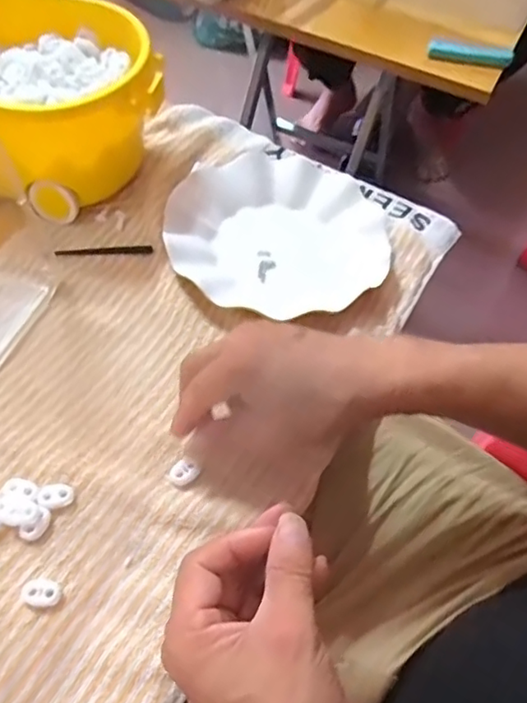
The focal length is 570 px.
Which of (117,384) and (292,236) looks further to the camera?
(292,236)

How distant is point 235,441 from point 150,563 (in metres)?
0.093

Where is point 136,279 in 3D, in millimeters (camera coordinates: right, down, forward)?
(-104, -57, 477)

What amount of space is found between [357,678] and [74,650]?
0.573 feet

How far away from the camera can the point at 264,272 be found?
49.2 centimetres

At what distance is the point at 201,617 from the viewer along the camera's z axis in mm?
242

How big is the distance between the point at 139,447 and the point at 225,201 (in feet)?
0.834

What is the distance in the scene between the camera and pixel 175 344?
1.440 ft

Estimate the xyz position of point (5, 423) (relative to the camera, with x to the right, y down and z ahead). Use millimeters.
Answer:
(-181, 51, 389)

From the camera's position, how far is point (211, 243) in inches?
19.95

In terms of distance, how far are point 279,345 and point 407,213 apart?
288 mm

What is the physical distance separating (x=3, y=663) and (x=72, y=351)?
223 millimetres

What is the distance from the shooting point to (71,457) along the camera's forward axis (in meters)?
0.375

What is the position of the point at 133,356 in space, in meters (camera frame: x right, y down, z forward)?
(-0.099, 0.005, 0.433)

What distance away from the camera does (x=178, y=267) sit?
461 millimetres

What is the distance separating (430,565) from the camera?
40.8cm

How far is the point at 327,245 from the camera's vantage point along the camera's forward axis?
0.509m

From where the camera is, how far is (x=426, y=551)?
411 millimetres

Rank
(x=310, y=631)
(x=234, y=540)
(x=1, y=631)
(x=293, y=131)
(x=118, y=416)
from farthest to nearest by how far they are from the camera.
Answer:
(x=293, y=131) → (x=118, y=416) → (x=1, y=631) → (x=234, y=540) → (x=310, y=631)

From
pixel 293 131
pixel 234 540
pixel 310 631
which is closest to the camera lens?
pixel 310 631

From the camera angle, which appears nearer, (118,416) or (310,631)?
(310,631)

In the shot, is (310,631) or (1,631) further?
(1,631)

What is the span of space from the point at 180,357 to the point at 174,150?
0.771 ft
